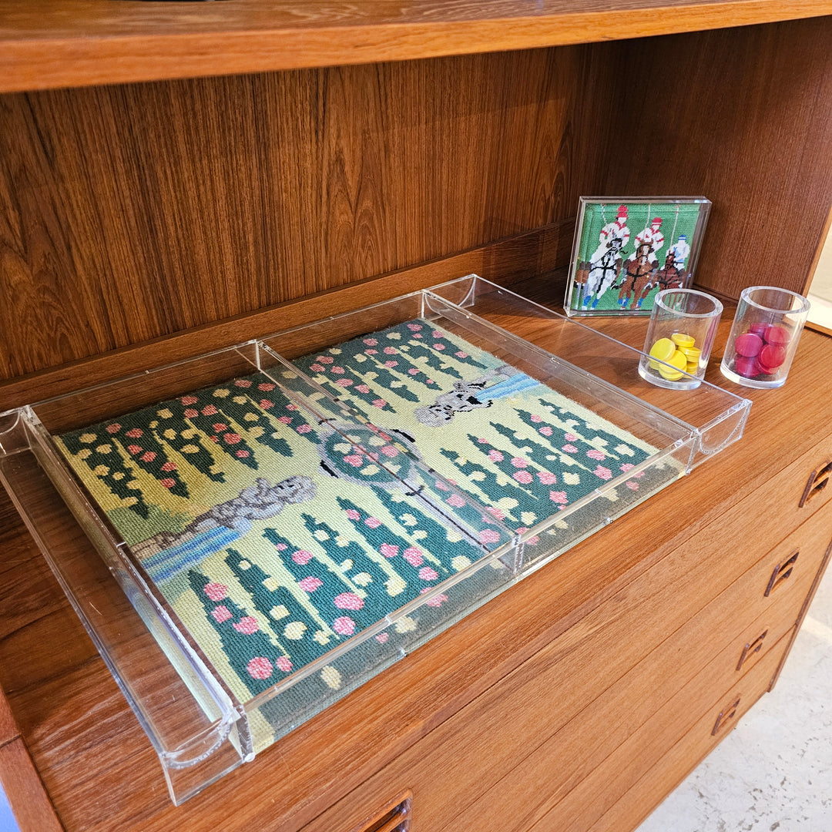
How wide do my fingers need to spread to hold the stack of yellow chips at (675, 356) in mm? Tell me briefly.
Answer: roughly 50 millimetres
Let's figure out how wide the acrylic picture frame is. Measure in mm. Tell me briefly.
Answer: 121 millimetres
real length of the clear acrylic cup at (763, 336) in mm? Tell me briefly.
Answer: close to 102 millimetres
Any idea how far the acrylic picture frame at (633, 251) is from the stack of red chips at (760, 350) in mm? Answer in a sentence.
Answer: It's about 172 millimetres.
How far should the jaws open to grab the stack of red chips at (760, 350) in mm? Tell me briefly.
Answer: The stack of red chips at (760, 350): about 64 millimetres.
